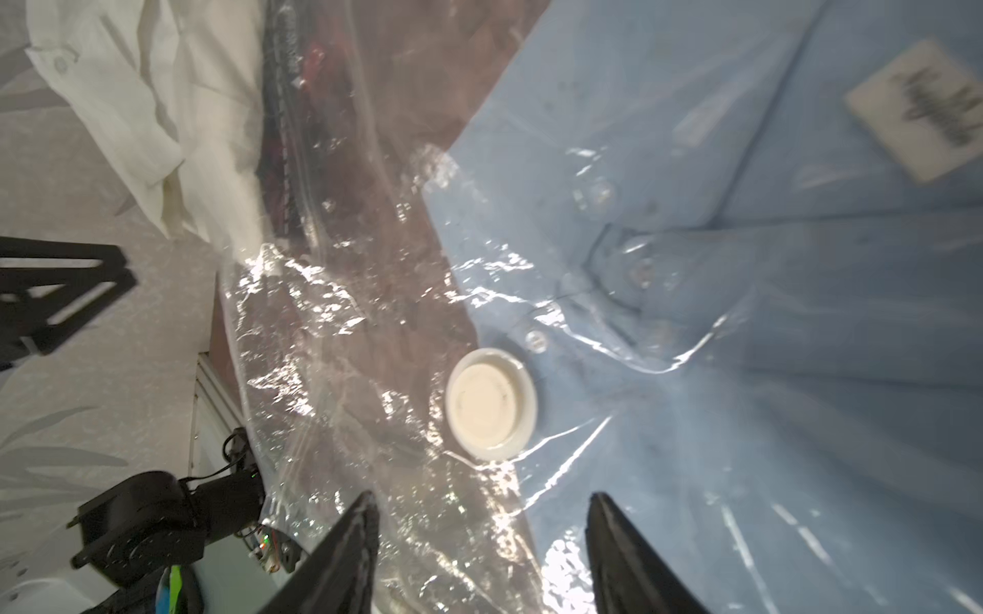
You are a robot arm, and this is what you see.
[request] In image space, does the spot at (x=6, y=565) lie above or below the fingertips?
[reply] below
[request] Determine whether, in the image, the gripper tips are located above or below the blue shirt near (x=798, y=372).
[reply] below
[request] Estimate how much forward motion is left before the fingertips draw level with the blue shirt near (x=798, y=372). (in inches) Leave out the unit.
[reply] 1.8
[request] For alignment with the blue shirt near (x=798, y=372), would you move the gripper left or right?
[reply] right
